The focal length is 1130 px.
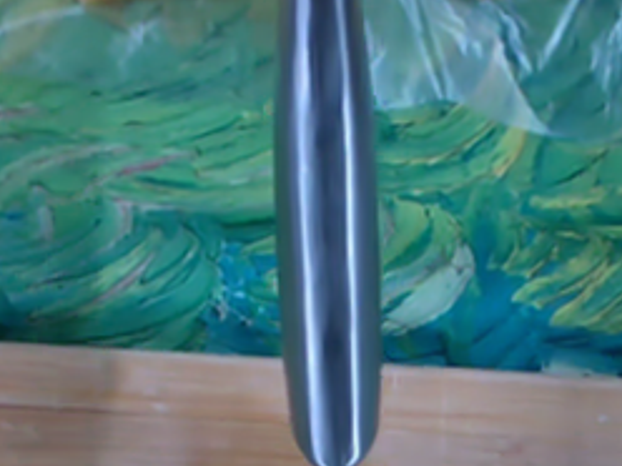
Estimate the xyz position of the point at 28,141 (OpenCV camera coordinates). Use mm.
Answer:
(-87, -29, 363)

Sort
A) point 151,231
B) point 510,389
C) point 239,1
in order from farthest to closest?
point 239,1
point 151,231
point 510,389

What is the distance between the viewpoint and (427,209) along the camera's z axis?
1.162 feet

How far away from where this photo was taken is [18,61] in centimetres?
36.9

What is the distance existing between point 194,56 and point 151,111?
22 millimetres

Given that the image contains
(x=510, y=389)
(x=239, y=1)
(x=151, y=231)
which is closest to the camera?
(x=510, y=389)

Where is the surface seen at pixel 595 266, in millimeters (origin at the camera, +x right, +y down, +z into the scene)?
(81, 8, 345)

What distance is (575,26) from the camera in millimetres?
373

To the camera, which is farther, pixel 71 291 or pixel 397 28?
pixel 397 28

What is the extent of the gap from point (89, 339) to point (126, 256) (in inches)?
1.04

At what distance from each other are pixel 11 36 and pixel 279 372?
0.14 m

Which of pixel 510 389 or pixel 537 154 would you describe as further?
pixel 537 154

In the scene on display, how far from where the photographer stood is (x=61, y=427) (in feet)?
1.05

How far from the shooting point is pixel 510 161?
36.0 cm

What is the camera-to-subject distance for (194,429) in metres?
0.32

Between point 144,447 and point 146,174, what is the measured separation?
86mm

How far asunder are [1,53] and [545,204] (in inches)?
6.73

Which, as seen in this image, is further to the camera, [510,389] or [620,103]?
[620,103]

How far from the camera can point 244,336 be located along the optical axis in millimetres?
340

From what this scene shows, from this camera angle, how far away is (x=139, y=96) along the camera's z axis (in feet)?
1.21

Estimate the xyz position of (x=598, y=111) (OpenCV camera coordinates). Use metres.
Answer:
(0.087, -0.039, 0.366)

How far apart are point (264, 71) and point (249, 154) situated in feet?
0.09

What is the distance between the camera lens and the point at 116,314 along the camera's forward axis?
13.45 inches
